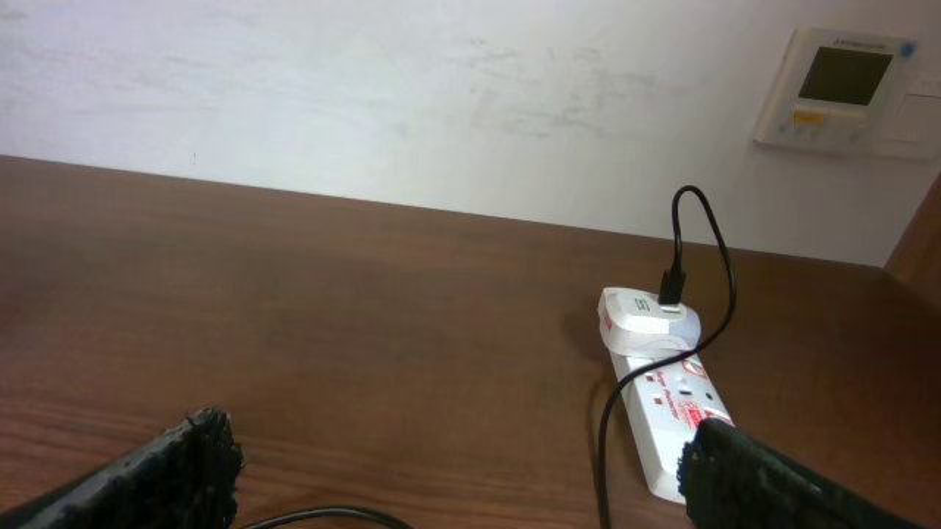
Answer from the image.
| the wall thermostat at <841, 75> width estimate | 13.3 cm |
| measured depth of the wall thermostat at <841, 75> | 52.2 cm |
